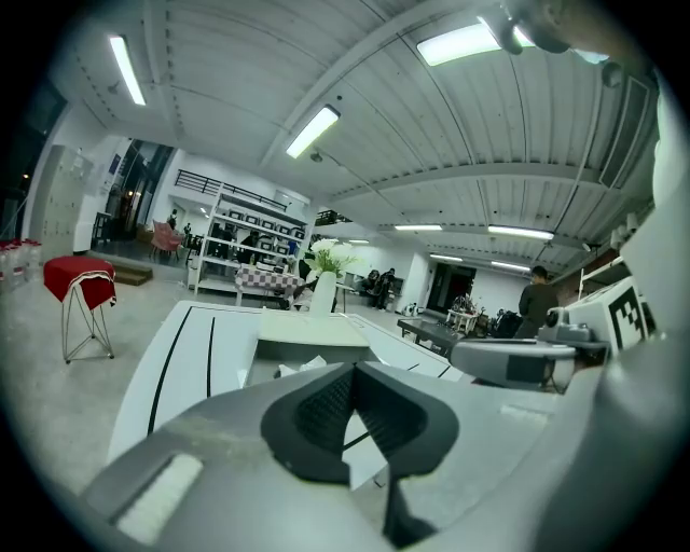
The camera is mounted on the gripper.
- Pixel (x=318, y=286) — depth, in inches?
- I'd say 20.1 in.
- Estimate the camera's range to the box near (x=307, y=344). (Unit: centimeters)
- Roughly 26.9 cm.
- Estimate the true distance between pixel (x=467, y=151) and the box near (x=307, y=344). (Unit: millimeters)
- approx 2372 mm
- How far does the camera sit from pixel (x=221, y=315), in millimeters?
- Roughly 385 mm.
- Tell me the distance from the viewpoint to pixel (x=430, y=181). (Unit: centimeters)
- Pixel (x=430, y=181) sits about 187.6 cm away.
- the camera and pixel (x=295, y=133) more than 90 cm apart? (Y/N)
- Y
